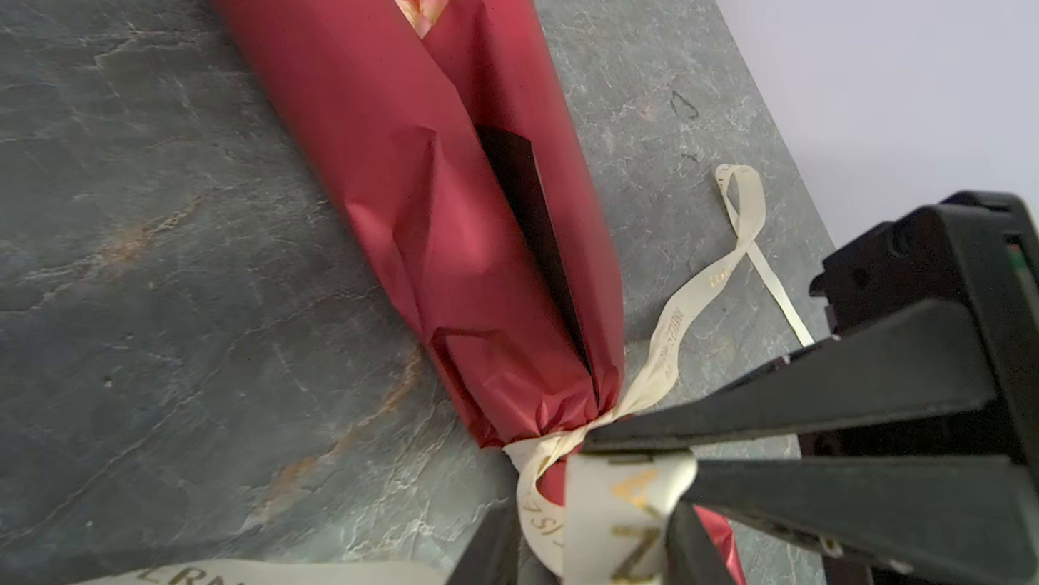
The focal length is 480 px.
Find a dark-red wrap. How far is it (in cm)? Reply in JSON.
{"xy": [363, 98], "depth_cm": 17.5}
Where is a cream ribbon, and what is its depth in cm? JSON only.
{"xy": [618, 570], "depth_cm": 8.1}
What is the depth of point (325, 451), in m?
0.193
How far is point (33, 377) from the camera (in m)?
0.150
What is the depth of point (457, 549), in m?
0.211
